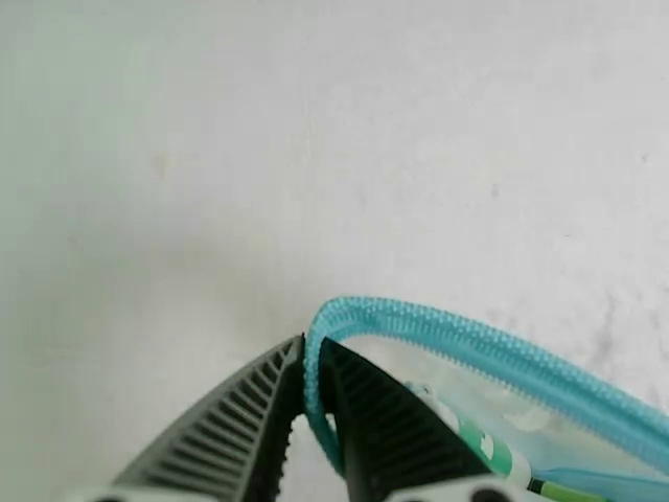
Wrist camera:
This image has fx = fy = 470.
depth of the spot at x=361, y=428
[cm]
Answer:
9.4 cm
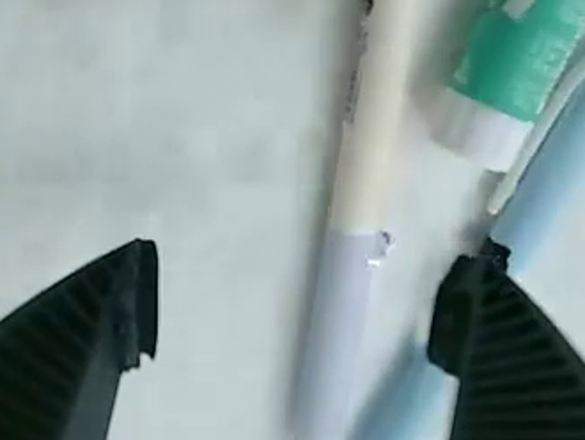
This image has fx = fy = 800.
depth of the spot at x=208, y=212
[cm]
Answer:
19.1 cm
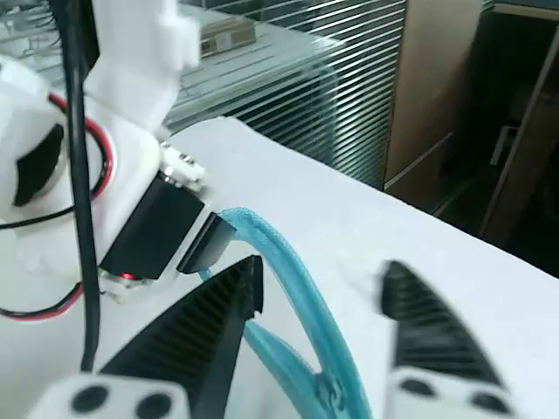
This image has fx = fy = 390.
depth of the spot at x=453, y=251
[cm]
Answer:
44.4 cm
